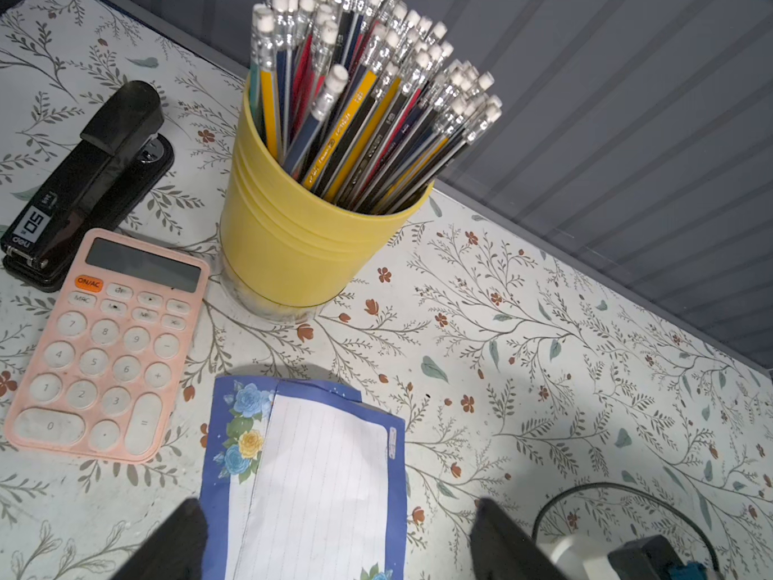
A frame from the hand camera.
Question: Suppose a sheet of paper hides the photo's right half. Would most of the pink calculator be hidden?
Answer: No

Question: As seen from the camera, a string stretched from the gripper to the black stapler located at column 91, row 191 would run in which direction, left or right?
Answer: Left

Question: In the camera image, which side of the pink calculator, left or right, is the one farther from the gripper?
Answer: Left

Question: Nudging the black stapler sideways with fingers on its left side in the camera's view: away from the gripper or toward the gripper?
Answer: Toward the gripper

